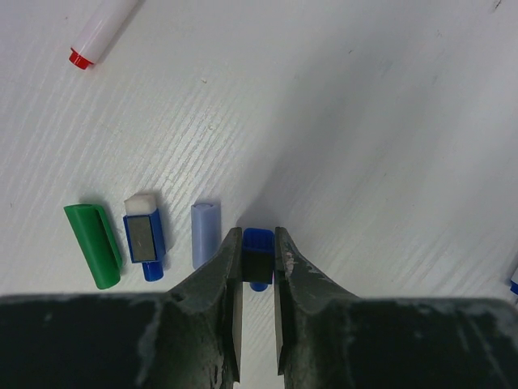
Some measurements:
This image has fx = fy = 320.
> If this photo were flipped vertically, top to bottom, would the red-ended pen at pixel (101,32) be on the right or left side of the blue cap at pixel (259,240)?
Left
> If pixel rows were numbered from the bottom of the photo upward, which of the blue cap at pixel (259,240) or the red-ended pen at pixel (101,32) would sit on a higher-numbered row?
The red-ended pen
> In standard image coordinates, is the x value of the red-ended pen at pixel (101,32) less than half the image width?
Yes
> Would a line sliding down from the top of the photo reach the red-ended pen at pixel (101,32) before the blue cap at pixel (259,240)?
Yes
